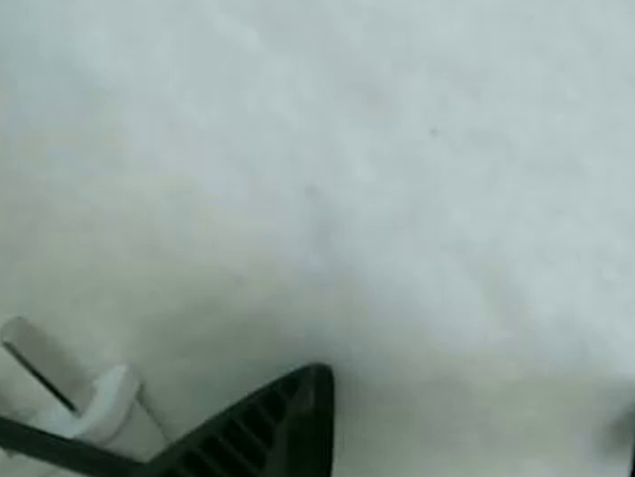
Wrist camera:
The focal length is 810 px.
> How far does the camera sit from the white two-prong plug seen at (x=58, y=406)?
A) 252 millimetres
B) 151 millimetres
C) 91 millimetres
D) 54 millimetres
B
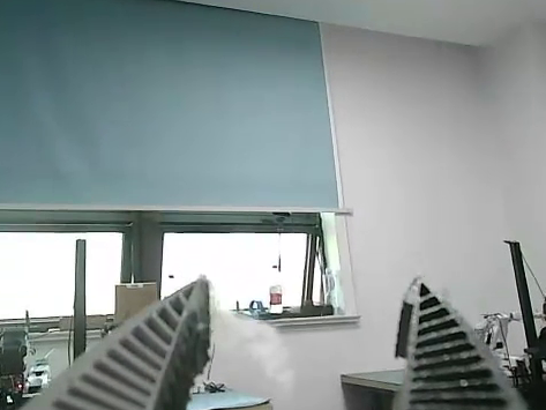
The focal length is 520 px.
> How far does the camera sit from the blue roller blind seen at (x=125, y=94)?
A) 1873 millimetres
B) 1228 millimetres
C) 2855 millimetres
D) 4352 millimetres
A
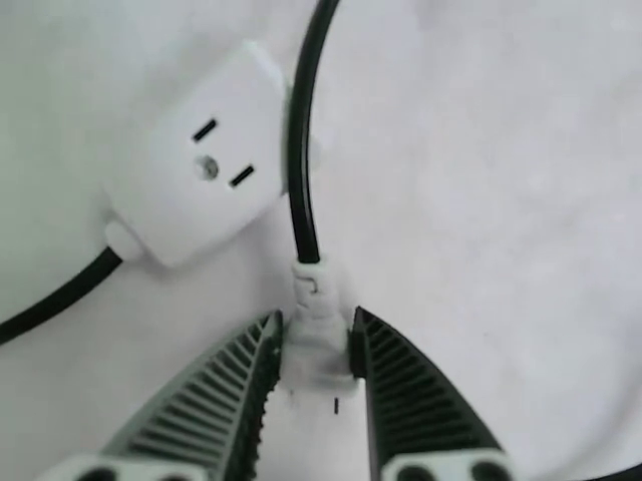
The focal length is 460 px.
> How far does the camera sit from the white plug seen at (x=312, y=302)?
A) 200 millimetres
B) 107 millimetres
B
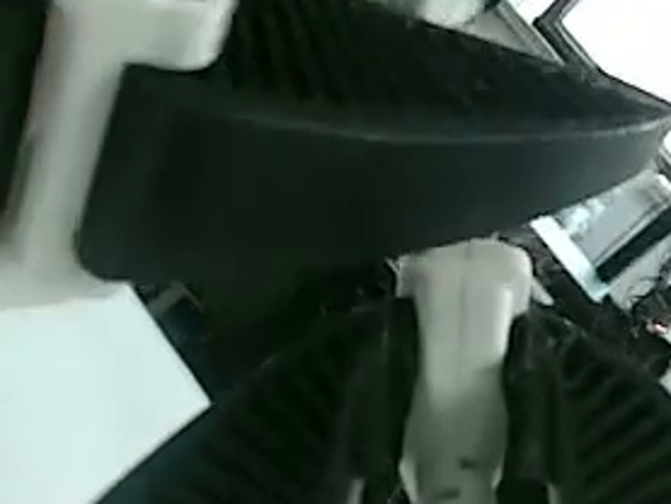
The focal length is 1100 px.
> How far does the camera sit from the small white two-prong plug seen at (x=456, y=437)?
A) 76 millimetres
B) 47 millimetres
C) 123 millimetres
D) 200 millimetres
C
